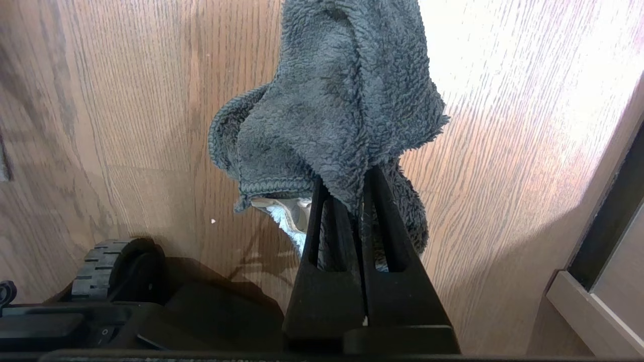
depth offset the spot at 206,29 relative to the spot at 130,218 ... -0.12 meters
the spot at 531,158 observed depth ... 0.45 meters
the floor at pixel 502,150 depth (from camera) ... 0.45 meters
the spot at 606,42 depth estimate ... 0.39 meters
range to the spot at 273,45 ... 0.41 meters
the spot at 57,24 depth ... 0.42 meters
